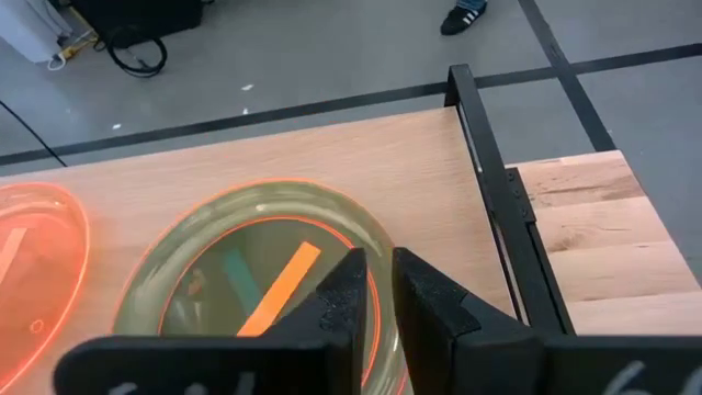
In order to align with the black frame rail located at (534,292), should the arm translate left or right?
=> right
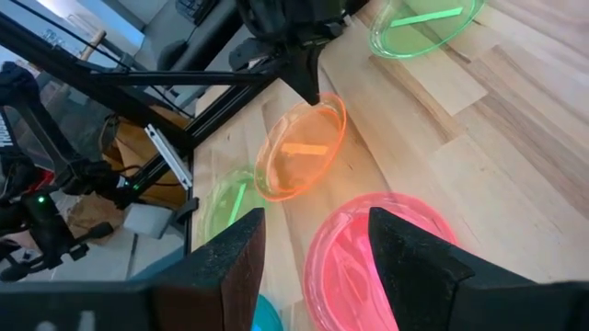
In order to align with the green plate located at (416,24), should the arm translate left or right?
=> right
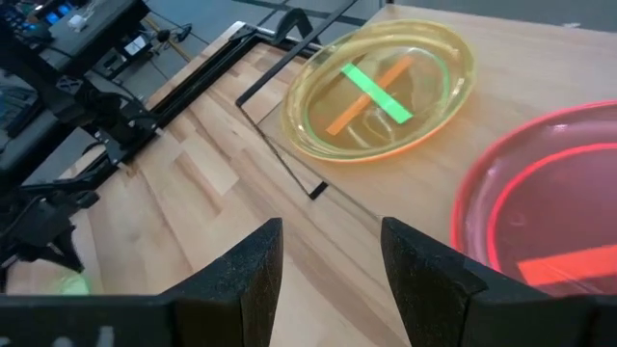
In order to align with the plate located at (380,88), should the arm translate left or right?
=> right
